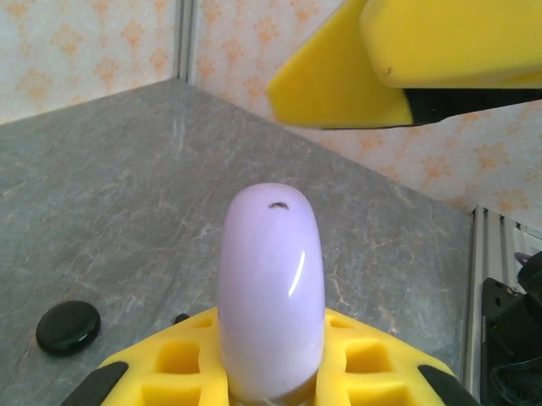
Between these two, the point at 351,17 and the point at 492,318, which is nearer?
the point at 351,17

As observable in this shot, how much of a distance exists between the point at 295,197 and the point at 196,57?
0.829 metres

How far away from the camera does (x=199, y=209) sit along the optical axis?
46.0 centimetres

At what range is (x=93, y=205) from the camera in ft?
1.384

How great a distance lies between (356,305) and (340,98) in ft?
1.053

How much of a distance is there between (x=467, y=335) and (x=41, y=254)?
1.618ft

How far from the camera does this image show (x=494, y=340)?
388mm

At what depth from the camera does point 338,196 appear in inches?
21.98

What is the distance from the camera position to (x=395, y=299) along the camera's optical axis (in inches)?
16.31

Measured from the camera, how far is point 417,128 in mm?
630

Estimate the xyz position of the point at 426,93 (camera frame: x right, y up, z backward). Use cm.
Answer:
(6.6, 4.6, -13.6)

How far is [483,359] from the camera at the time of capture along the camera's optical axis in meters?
0.369

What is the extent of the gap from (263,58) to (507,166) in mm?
517

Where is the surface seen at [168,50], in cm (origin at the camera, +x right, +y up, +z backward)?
(-22.8, 35.8, -77.1)

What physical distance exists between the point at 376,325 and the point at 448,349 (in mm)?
86

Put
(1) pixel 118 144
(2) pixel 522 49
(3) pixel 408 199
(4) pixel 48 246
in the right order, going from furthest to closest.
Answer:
(3) pixel 408 199 → (1) pixel 118 144 → (4) pixel 48 246 → (2) pixel 522 49

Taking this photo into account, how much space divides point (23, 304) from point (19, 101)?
0.394 meters

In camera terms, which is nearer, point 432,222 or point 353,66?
point 353,66

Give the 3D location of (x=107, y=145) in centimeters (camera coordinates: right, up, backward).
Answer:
(-25.3, 9.3, -52.5)

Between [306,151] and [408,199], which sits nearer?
[408,199]

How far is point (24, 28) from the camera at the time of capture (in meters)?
0.501

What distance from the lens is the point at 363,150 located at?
2.303 ft

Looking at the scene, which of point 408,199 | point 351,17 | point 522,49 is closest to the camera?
point 522,49
